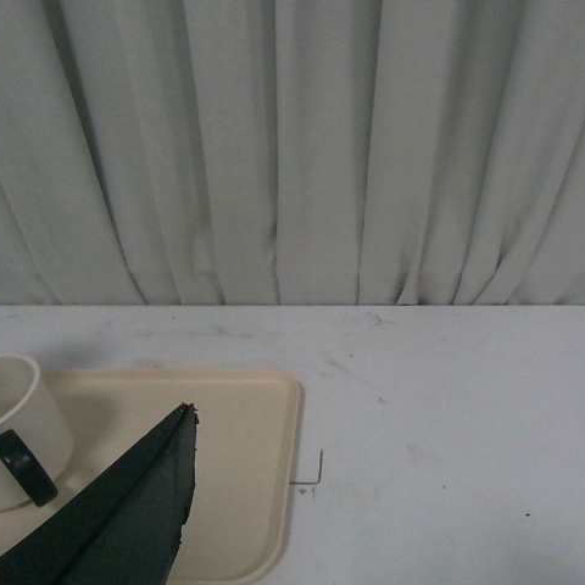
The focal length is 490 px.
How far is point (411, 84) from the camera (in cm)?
45.3
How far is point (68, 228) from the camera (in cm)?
55.8
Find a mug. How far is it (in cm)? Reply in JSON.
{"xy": [9, 435], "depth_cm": 32.6}
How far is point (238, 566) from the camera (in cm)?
33.7
